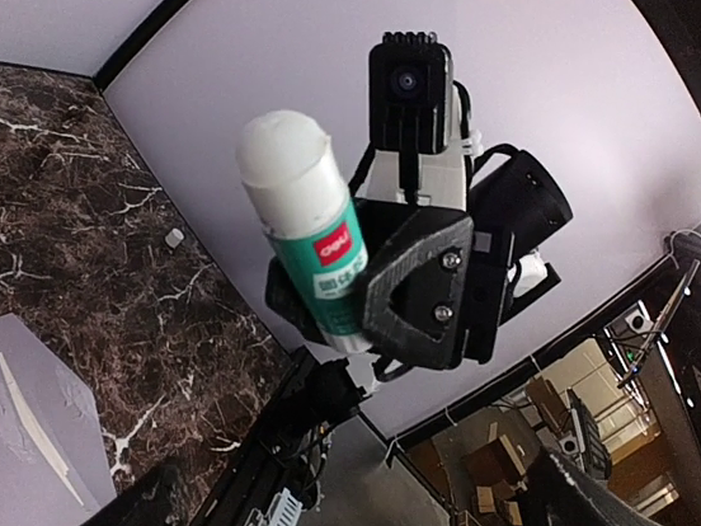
The range from the camera to the surface at (48, 269) is 42.9 cm.
The camera sees the letter at (337, 244) at a depth of 10.7 cm.
Comparing the surface at (583, 294) and the envelope at (0, 452), the more distant object is the surface at (583, 294).
The distance from the camera to the surface at (484, 505) comes out to 303.7 cm.
The distance from the camera to the surface at (662, 435) is 455.2 cm.
The segment joining the surface at (48, 269) and the letter at (337, 244) has a length of 47.7 cm.
Straight-line distance, the surface at (583, 294) to the envelope at (0, 452): 89.3 cm.
